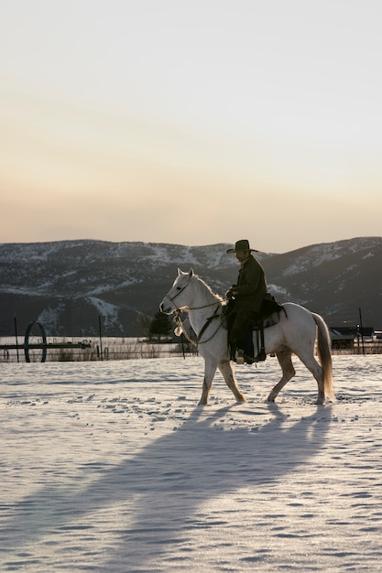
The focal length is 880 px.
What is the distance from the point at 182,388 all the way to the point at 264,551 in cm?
1186

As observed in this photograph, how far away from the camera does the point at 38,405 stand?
12992 mm

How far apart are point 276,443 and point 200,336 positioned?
4.28m

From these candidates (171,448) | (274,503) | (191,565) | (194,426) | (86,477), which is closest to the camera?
(191,565)

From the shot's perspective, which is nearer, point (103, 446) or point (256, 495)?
point (256, 495)

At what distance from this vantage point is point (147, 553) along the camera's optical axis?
4.43m

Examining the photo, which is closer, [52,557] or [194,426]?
[52,557]

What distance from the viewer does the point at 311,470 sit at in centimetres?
685

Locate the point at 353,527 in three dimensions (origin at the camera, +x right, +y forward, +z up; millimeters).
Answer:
(899, 4891, -1338)

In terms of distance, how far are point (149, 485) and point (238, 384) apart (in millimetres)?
10935

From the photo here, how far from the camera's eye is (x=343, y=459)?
24.3 ft

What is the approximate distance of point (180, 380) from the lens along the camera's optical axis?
18703 millimetres

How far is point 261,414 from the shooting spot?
1135 cm

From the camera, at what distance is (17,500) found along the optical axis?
5922mm

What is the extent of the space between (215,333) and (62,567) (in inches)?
338

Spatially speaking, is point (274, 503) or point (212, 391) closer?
point (274, 503)

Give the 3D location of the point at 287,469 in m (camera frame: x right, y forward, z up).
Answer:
(0.76, 6.97, -1.44)

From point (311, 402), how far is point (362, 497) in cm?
729

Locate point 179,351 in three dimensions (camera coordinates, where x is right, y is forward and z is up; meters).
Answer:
(-0.52, 38.38, -2.81)

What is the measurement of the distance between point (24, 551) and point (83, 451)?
3584 millimetres

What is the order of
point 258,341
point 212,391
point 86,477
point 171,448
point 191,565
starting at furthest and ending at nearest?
point 212,391 → point 258,341 → point 171,448 → point 86,477 → point 191,565

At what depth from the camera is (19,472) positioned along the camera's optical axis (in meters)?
7.02

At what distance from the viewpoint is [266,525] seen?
4.98m
